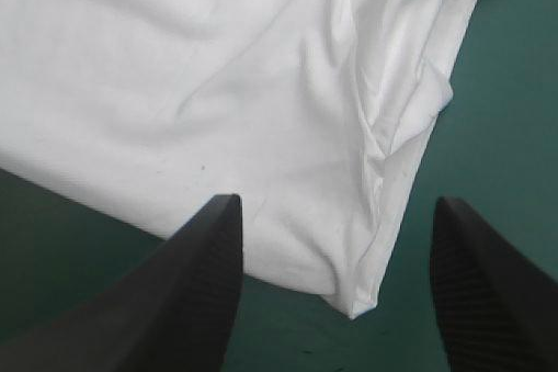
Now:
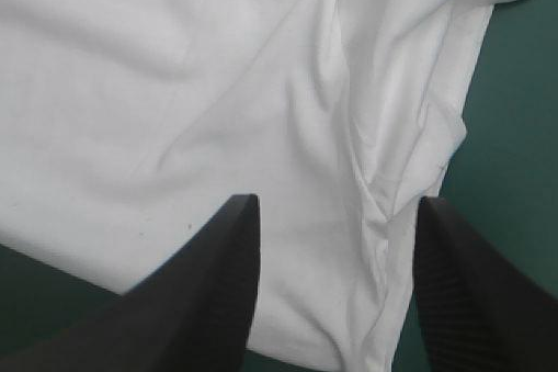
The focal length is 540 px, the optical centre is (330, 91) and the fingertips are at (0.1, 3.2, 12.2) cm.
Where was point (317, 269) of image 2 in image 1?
[319, 202]
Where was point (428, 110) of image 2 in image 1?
[423, 68]
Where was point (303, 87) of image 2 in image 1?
[315, 46]
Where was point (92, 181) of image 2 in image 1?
[113, 124]
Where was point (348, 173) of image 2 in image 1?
[352, 119]
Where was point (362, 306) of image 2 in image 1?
[358, 233]
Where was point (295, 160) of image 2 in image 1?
[304, 110]
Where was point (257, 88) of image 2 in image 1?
[273, 47]
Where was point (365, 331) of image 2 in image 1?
[359, 255]
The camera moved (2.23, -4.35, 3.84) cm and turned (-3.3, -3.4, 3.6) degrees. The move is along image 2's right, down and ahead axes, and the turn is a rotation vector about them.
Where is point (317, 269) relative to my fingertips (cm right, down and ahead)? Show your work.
Match in image 1: (319, 202)
Lens distortion: small
Without the rotation = (319, 202) rotated by (3.3, 3.4, -3.6) degrees = (357, 169)
Shift in y = 169 - 269 = -100 px
Pixels from centre = 169 - 91 = 78 px
Depth = (focal length * move down - pixels from centre * move ahead) / shift = (540 * (-4.35) - 78 * 3.84) / (-100) = (-2349 - 299.52) / (-100) = -2648.52 / (-100) = 26.5 cm
Right of the camera = (x - centre x) * depth / focal length = (317 - 330) * 26.5 / 540 = -0.6 cm
Down from the camera = (y - centre y) * depth / focal length = (269 - 91) * 26.5 / 540 = 8.7 cm
Offset = (right, down, depth) - fingertips = (-0.6, 8.7, 26.5) - (0.1, 3.2, 12.2) = (-0.7, 5.5, 14.3) cm
If I closed now, would that point be between the fingertips? no
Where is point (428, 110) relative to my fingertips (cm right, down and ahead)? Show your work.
Match in image 1: (423, 68)
Lens distortion: small
Without the rotation = (423, 68) rotated by (3.3, 3.4, -3.6) degrees = (454, 29)
Shift in y = 29 - 110 = -81 px
Pixels from centre = 29 - 91 = -62 px
Depth = (focal length * move down - pixels from centre * move ahead) / shift = (540 * (-4.35) - (-62) * 3.84) / (-81) = (-2349 - (-238.08)) / (-81) = -2110.92 / (-81) = 26.1 cm
Right of the camera = (x - centre x) * depth / focal length = (428 - 330) * 26.1 / 540 = 4.7 cm
Down from the camera = (y - centre y) * depth / focal length = (110 - 91) * 26.1 / 540 = 0.9 cm
Offset = (right, down, depth) - fingertips = (4.7, 0.9, 26.1) - (0.1, 3.2, 12.2) = (4.6, -2.3, 13.9) cm
If I closed now, would that point be between the fingertips? no
